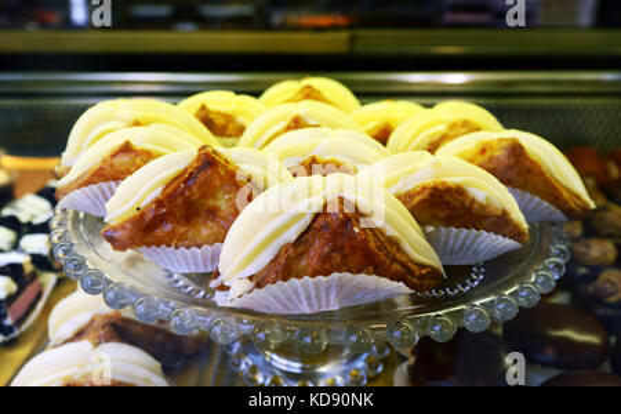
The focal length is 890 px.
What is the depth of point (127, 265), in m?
0.457
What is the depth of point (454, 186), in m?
0.438
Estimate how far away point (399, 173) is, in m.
0.448
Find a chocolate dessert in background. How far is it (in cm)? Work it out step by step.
Position in the image: (558, 337)
Opposite edges: (504, 326), (609, 348)
Size in pixels = sqrt((609 - 504)^2 + (348 - 326)^2) = 107 px
Physical size: about 5.9 cm
Distance = focal length * physical size / size in pixels = 890 * 5.9 / 107 = 49.1 cm
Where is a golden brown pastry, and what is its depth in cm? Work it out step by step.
Position in the image: (326, 243)
Opposite edges: (224, 246), (425, 243)
Size in pixels = sqrt((425 - 224)^2 + (246 - 243)^2) = 201 px
Physical size: about 9.1 cm
Distance = focal length * physical size / size in pixels = 890 * 9.1 / 201 = 40.3 cm
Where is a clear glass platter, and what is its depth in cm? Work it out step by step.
Position in the image: (311, 334)
Opposite edges: (66, 272), (551, 289)
Size in pixels = sqrt((551 - 66)^2 + (289 - 272)^2) = 485 px
Physical size: about 23.7 cm
Distance = focal length * physical size / size in pixels = 890 * 23.7 / 485 = 43.5 cm
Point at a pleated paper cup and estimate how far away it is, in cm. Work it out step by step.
Position in the image: (320, 294)
Opposite edges: (228, 302), (411, 290)
Size in pixels = sqrt((411 - 228)^2 + (302 - 290)^2) = 183 px
Physical size: about 8.4 cm
Distance = focal length * physical size / size in pixels = 890 * 8.4 / 183 = 40.9 cm
